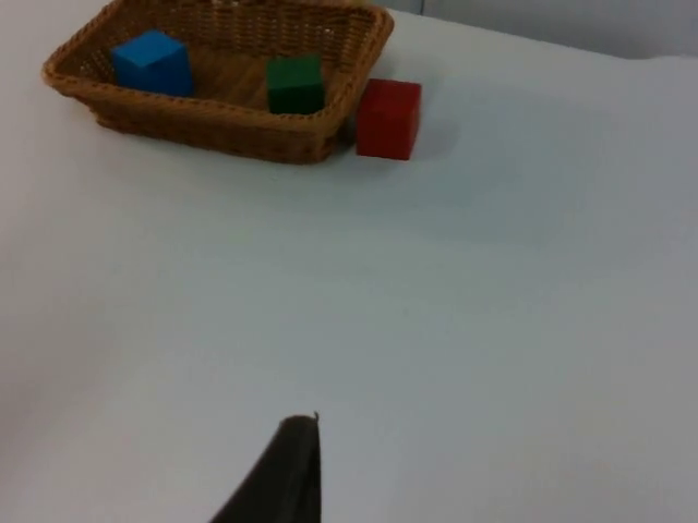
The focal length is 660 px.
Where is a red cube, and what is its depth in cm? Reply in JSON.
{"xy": [388, 108], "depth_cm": 56.8}
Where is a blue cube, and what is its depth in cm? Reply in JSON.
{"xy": [151, 64], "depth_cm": 60.8}
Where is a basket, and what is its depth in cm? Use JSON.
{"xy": [231, 37], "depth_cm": 70.1}
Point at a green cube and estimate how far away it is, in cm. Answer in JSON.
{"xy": [295, 78], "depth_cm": 57.5}
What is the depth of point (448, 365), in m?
0.455
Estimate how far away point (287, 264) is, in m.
0.524
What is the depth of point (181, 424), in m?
0.437
